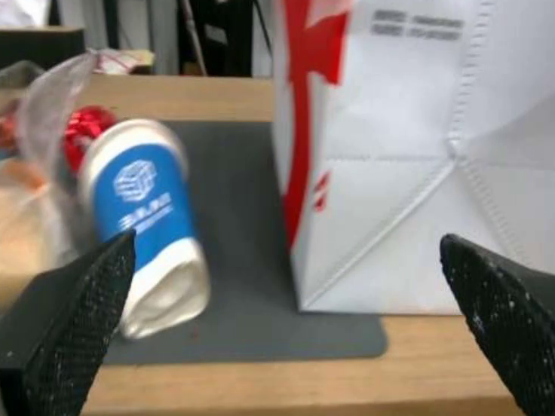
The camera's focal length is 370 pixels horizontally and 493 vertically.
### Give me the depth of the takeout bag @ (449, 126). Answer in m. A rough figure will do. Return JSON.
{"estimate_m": 0.23}

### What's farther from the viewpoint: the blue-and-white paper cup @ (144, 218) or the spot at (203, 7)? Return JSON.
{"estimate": "spot at (203, 7)"}

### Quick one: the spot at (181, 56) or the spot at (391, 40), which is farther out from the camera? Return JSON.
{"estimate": "spot at (181, 56)"}

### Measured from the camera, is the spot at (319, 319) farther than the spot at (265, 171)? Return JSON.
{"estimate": false}

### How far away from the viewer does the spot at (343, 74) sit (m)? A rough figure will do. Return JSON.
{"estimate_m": 0.22}

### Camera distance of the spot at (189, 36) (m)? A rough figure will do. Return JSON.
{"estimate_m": 2.51}

